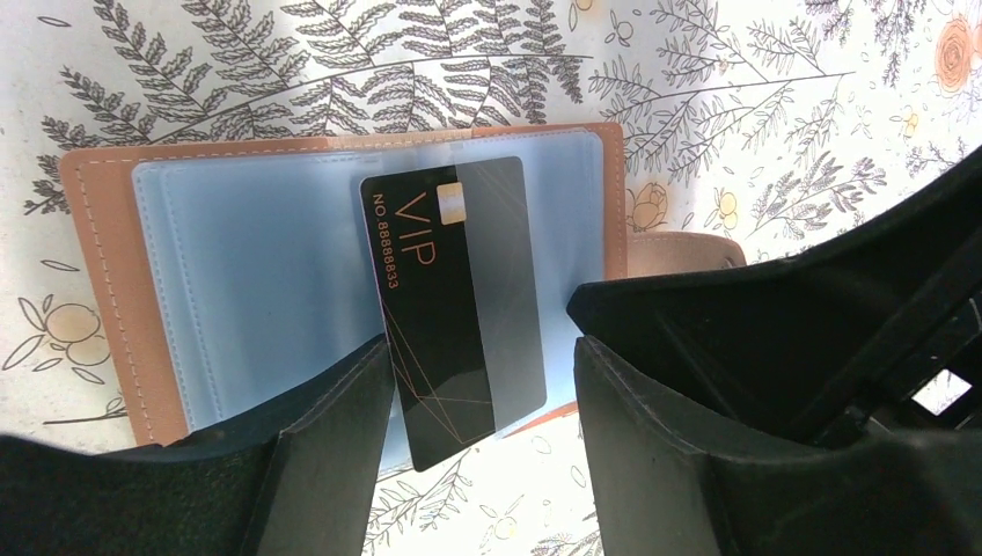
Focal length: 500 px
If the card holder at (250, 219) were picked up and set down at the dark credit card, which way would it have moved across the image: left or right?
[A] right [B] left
A
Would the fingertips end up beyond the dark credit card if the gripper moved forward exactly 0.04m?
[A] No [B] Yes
B
